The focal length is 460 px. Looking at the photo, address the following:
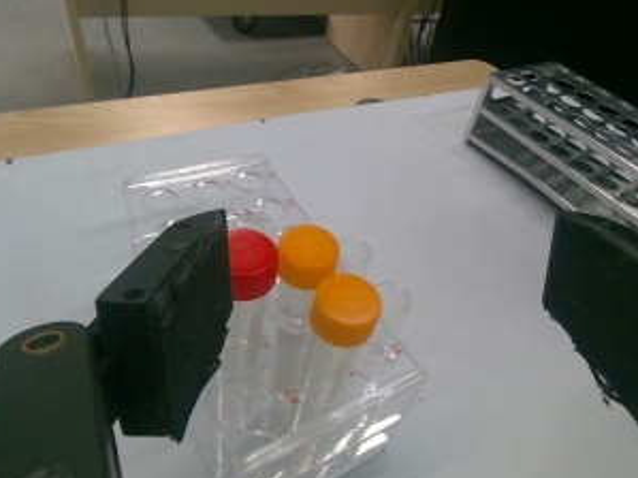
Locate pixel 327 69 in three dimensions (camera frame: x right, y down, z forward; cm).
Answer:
(4.0, -76.0, 206.3)

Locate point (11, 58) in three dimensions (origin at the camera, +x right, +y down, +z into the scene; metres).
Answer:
(-1.140, -0.671, 1.758)

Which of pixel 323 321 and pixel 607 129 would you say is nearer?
pixel 323 321

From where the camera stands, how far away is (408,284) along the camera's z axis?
1.017 ft

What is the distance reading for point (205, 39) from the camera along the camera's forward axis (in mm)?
2108

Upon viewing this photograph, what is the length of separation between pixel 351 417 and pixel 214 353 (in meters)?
0.10

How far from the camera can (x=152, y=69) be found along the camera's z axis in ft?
6.04

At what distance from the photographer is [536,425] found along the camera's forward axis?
24.9 cm

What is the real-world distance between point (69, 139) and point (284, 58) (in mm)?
1836

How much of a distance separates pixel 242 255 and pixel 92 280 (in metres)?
0.18

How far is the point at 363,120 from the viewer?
0.45m

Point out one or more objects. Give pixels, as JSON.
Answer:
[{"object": "clear plastic rack", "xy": [316, 425]}]

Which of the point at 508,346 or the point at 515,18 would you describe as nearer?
the point at 508,346

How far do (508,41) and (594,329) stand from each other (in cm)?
135.0

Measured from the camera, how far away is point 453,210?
1.229 ft

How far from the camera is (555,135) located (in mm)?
415

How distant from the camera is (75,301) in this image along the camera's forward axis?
26.7cm

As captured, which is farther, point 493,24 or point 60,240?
point 493,24
